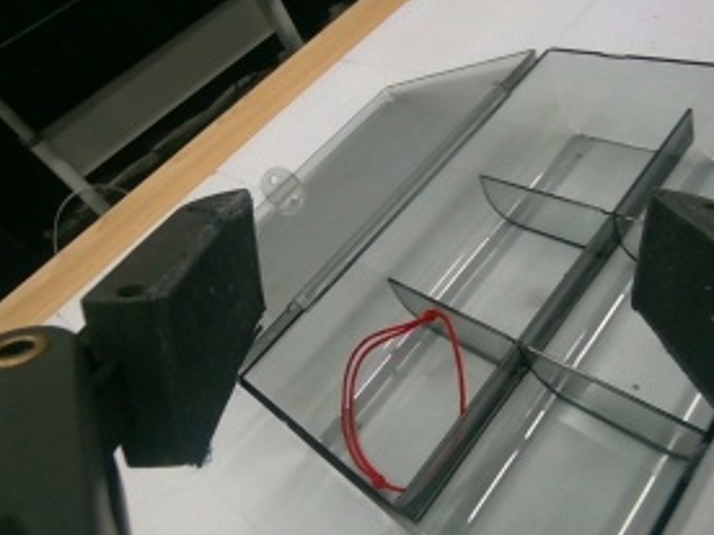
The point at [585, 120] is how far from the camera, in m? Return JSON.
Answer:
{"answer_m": 0.242}
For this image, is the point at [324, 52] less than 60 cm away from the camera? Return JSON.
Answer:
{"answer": true}
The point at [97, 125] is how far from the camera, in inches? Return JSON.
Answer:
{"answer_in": 60.2}
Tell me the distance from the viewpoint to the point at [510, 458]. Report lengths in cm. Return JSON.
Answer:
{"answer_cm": 17.1}
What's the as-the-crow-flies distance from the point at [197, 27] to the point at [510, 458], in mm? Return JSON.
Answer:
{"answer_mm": 1688}
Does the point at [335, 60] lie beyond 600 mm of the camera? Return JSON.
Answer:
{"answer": false}
